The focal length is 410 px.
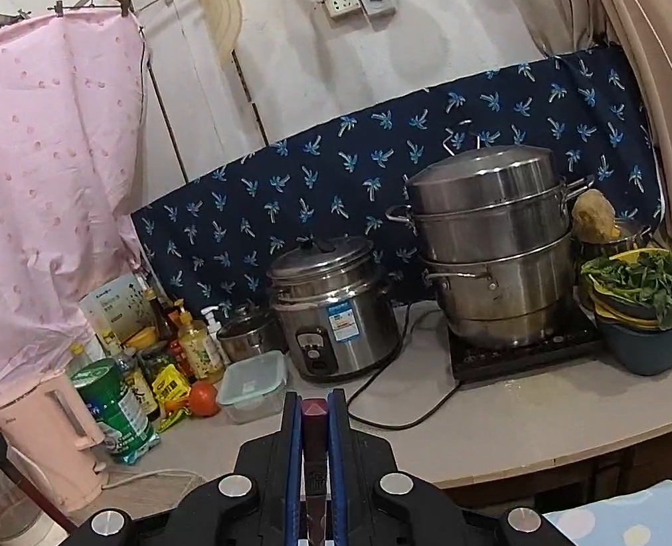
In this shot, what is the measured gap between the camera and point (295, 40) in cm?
101.7

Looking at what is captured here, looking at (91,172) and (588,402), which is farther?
(91,172)

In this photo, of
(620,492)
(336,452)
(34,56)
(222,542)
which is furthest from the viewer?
(34,56)

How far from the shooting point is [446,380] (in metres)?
0.728

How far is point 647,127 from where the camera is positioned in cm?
72.3

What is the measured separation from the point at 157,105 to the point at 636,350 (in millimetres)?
1362

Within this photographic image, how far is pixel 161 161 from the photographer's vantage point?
118.8cm

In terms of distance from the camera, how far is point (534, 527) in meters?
0.059

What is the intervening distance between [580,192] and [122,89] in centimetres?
123.0

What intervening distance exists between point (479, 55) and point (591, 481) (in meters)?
1.038

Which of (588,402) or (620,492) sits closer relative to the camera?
(588,402)

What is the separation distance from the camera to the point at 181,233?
1145 millimetres

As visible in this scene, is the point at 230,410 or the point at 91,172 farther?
the point at 91,172

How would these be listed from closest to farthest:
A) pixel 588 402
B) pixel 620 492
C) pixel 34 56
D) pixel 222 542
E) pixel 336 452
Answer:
pixel 222 542 < pixel 336 452 < pixel 588 402 < pixel 620 492 < pixel 34 56

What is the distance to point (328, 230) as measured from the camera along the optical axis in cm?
105.1

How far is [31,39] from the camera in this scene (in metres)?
0.745

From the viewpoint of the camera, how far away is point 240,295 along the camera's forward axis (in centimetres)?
120.0

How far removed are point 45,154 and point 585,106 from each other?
132.5cm

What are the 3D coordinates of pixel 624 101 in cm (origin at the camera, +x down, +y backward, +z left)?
(-42.1, -74.0, -68.8)

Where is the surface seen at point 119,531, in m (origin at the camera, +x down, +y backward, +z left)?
(0.046, -0.055, 0.038)

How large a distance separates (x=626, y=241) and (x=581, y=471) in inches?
17.61

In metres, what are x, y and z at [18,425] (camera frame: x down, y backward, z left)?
(0.250, -0.510, 0.541)

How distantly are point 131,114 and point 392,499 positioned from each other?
1.306 metres
